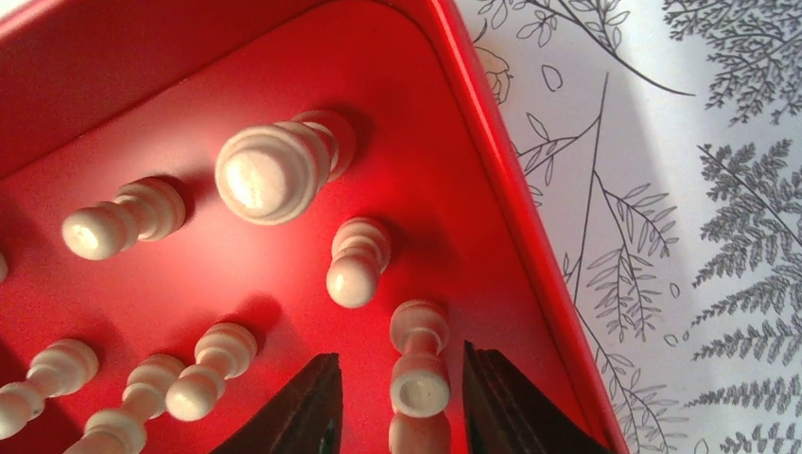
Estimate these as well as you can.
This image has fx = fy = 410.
[request] Please check if the fingers are aligned to the red tray @ (137, 79) within 0.04 meters.
[reply] no
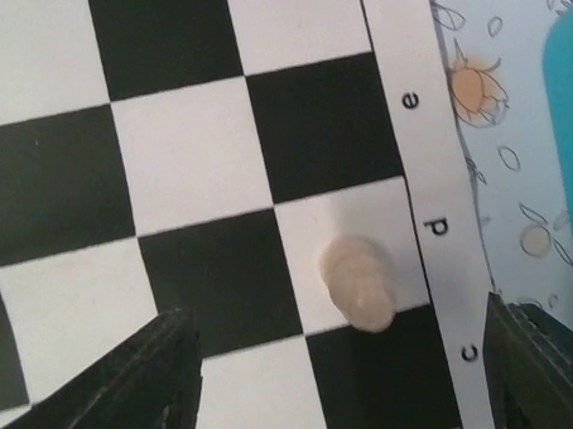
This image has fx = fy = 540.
[request] Please check if the fingers are aligned to the checkered board @ (126, 97) within 0.05 meters.
[reply] no
